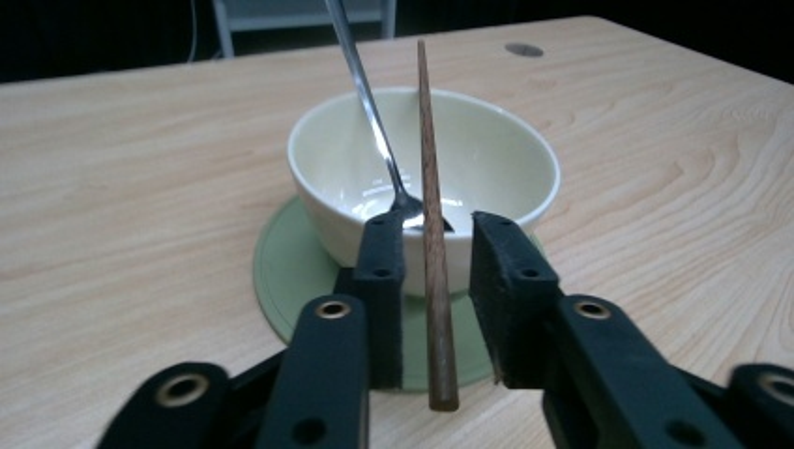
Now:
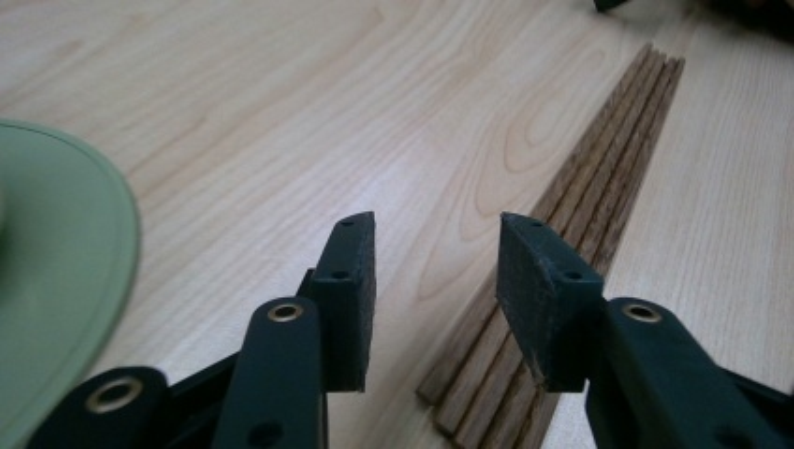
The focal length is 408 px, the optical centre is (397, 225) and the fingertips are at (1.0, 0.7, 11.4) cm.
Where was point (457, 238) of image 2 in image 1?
[779, 346]
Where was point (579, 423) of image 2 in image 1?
out of view
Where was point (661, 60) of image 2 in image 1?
out of view
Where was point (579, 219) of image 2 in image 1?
out of view
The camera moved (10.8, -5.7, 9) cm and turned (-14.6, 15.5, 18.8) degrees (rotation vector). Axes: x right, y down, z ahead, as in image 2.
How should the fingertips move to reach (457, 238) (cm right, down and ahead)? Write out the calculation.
In image 1: (779, 346)
Lens distortion: small
Without the rotation = (779, 346) rotated by (14.6, -15.5, -18.8) degrees = (609, 140)
Parallax in x = 609 - 457 = 152 px
Pixels from centre = 609 - 397 = 212 px
Depth = (focal length * move right - pixels from centre * move ahead) / parallax = (408 * 10.8 - 212 * 9) / 152 = (4406.4 - 1908) / 152 = 2498.4 / 152 = 16.4 cm
Right of the camera = (x - centre x) * depth / focal length = (457 - 397) * 16.4 / 408 = 2.4 cm
Down from the camera = (y - centre y) * depth / focal length = (238 - 225) * 16.4 / 408 = 0.5 cm
Offset = (right, down, depth) - fingertips = (2.4, 0.5, 16.4) - (1.0, 0.7, 11.4) = (1.4, -0.2, 5.0) cm
Between the fingers? no
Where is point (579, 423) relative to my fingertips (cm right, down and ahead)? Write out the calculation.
In image 1: out of view, so can't triangulate
Estimated depth ≈ 12.2 cm
Right of the camera = (x - centre x) * depth / focal length = (579 - 397) * 12.2 / 408 = 5.4 cm
Down from the camera = (y - centre y) * depth / focal length = (423 - 225) * 12.2 / 408 = 5.9 cm
Offset = (right, down, depth) - fingertips = (5.4, 5.9, 12.2) - (1.0, 0.7, 11.4) = (4.4, 5.2, 0.8) cm
Between the fingers? no
